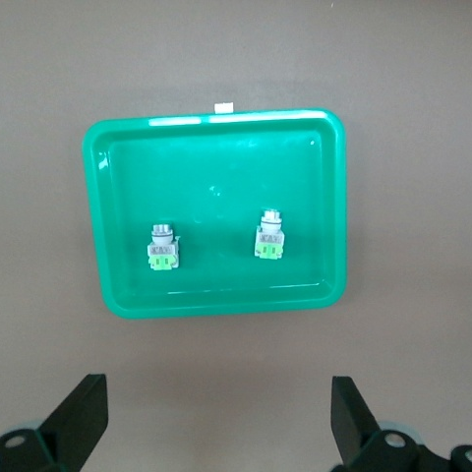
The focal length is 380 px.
> Say whether the green tray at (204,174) is left of the gripper.
yes
> What depth would a depth sensor at the camera report for the green tray in millimetres?
514 millimeters
> In the eye-in-hand camera, how far vertically is the green tray from the gripper's approach line in millimetres?
up 120 millimeters
